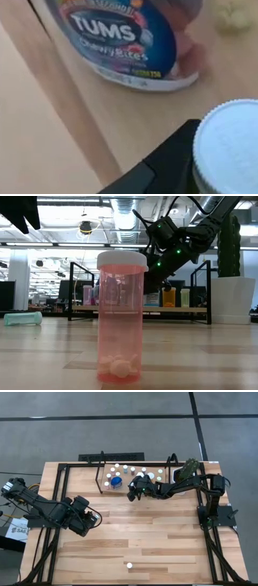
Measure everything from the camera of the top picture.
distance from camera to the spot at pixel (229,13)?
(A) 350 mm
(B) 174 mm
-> B
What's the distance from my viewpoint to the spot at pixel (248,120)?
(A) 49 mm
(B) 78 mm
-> B
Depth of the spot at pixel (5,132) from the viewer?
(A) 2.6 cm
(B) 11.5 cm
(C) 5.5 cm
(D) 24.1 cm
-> D
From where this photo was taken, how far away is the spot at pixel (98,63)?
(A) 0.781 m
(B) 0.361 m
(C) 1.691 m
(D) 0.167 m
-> D
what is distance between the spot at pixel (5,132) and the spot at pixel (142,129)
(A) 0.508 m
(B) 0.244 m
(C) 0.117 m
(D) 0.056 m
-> C
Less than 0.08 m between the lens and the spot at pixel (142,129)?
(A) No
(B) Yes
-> A
